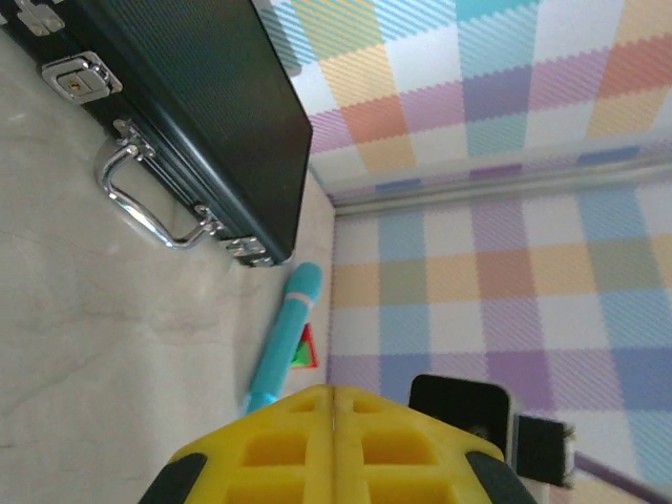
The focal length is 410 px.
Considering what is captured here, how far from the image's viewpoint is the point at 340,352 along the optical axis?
743 millimetres

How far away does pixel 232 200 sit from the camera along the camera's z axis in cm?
34.4

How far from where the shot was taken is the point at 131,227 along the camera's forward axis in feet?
1.021

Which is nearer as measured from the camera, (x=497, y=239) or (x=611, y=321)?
(x=611, y=321)

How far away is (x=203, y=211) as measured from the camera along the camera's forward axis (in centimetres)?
35.3

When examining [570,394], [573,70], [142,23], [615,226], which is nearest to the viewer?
[142,23]

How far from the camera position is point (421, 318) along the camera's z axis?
722 millimetres

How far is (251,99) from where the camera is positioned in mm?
375

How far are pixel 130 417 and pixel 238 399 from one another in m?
0.144

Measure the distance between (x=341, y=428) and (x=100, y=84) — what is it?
25.5 cm

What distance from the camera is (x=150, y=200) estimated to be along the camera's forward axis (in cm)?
33.3

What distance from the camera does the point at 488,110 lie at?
605 millimetres

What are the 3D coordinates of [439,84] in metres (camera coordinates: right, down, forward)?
(0.151, -0.233, 0.565)

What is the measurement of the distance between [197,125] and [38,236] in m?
0.124

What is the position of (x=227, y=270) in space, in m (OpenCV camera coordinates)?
(-0.107, 0.018, 0.428)

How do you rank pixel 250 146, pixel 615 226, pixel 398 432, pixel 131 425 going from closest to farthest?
pixel 398 432, pixel 131 425, pixel 250 146, pixel 615 226

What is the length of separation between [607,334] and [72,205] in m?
0.702

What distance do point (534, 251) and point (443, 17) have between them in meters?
0.416

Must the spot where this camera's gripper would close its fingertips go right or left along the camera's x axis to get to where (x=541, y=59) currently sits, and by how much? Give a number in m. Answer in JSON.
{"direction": "right", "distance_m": 0.269}

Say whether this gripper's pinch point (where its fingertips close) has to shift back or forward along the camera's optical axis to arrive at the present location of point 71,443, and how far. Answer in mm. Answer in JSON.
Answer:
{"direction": "forward", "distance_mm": 156}

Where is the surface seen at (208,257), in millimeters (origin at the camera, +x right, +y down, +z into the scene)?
(-118, 4, 400)

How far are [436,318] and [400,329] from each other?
2.54 inches

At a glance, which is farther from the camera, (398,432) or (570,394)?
(570,394)

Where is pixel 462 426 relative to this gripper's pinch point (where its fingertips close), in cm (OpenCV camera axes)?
(5.3, 3.5, 7.3)

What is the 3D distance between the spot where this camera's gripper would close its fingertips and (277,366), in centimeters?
37.9

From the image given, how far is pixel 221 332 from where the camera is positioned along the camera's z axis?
16.04 inches

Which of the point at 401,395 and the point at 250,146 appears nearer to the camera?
the point at 250,146
